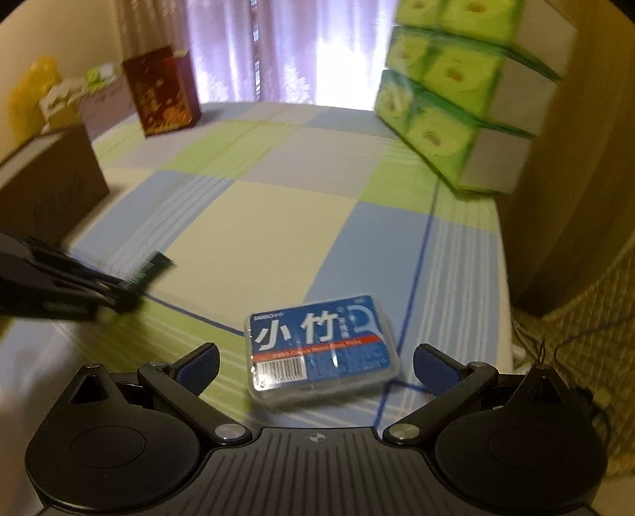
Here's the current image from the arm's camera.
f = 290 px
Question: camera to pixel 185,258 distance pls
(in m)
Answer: 0.255

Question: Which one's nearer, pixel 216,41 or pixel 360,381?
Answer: pixel 360,381

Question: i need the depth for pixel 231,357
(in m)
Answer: 0.192

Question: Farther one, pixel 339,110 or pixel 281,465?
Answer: pixel 339,110

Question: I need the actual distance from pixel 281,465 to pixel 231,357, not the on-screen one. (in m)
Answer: 0.154

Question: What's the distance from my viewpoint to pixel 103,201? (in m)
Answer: 0.335

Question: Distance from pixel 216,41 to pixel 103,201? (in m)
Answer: 1.184

